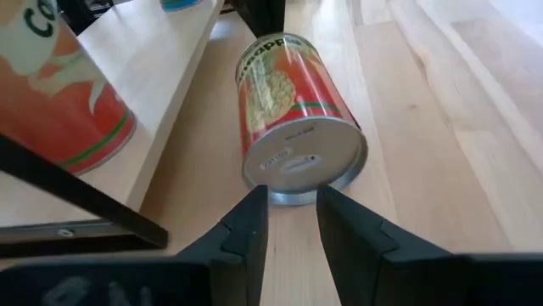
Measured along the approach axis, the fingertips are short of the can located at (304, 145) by 0.041 m.
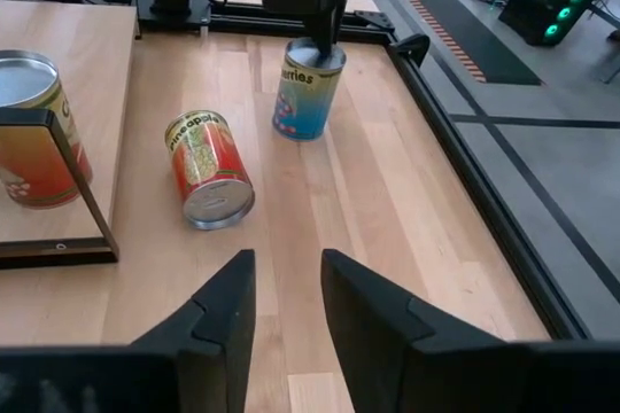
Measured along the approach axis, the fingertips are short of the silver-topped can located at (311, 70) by 0.313 m.
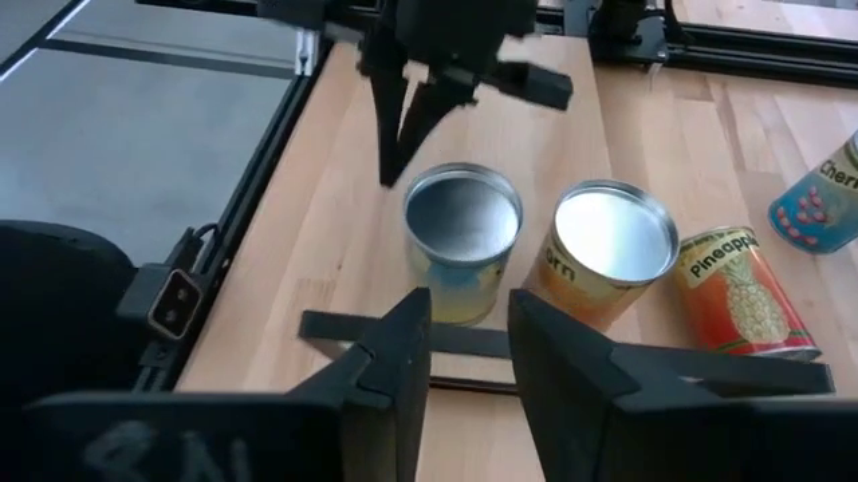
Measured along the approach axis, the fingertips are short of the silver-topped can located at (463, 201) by 0.140 m.
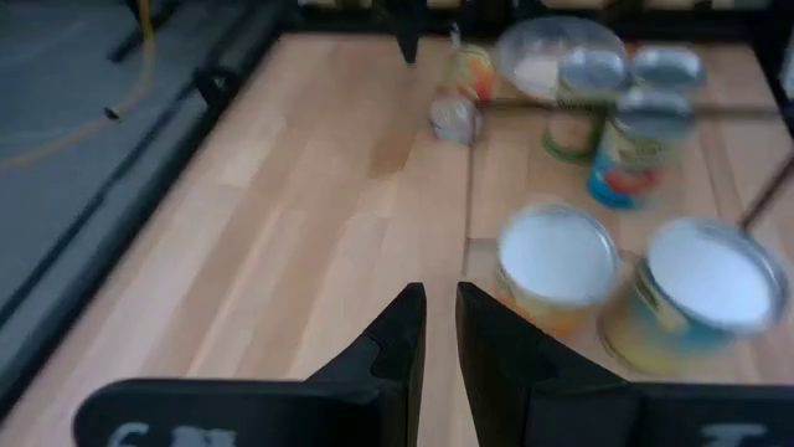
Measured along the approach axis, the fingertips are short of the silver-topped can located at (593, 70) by 0.341 m.
